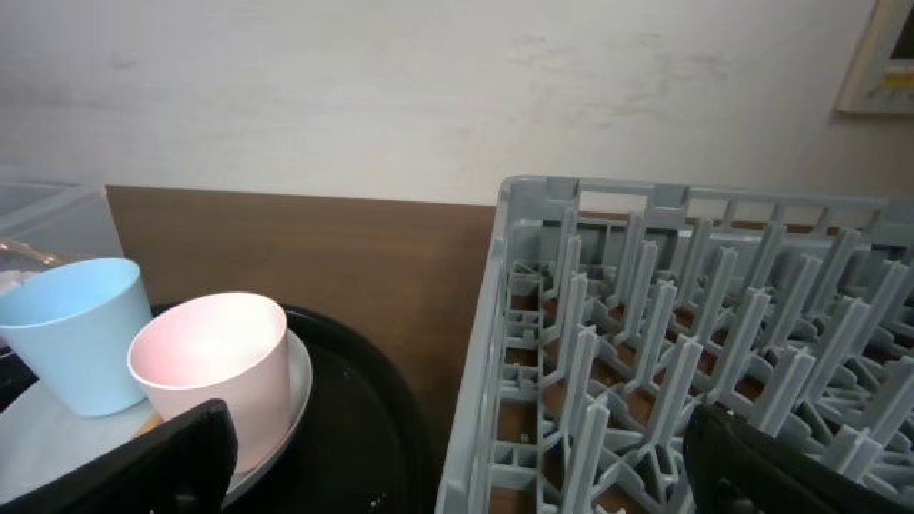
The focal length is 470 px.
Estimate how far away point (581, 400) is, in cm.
26.6
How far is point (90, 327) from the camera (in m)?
0.26
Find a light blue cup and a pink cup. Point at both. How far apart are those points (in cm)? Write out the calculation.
Light blue cup: at (72, 336), depth ≈ 25.6 cm
Pink cup: at (207, 351), depth ≈ 27.5 cm
Offset across the image ≈ 6.7 cm
Depth offset = 27.5 - 25.6 = 1.9 cm
Straight-line distance = sqrt(offset across the image^2 + depth offset^2) = sqrt(6.7^2 + 1.9^2) = 7.0 cm
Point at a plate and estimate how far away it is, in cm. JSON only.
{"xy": [52, 440], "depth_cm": 28.6}
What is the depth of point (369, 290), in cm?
44.9
